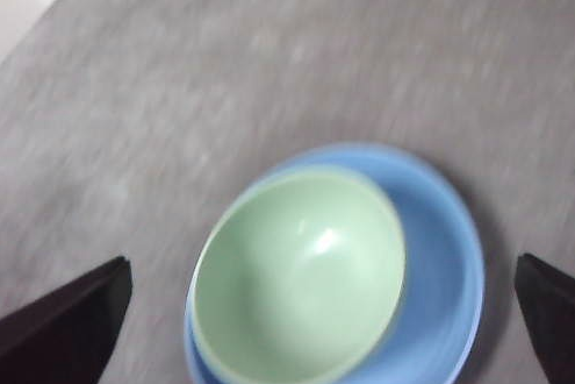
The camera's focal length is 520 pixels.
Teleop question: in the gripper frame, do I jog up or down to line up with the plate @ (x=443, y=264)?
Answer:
Down
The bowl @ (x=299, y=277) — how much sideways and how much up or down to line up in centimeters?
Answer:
Left 1.7 cm / down 14.0 cm
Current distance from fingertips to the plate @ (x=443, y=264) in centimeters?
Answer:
22.2 cm
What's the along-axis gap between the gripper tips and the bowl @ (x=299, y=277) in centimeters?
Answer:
19.6 cm
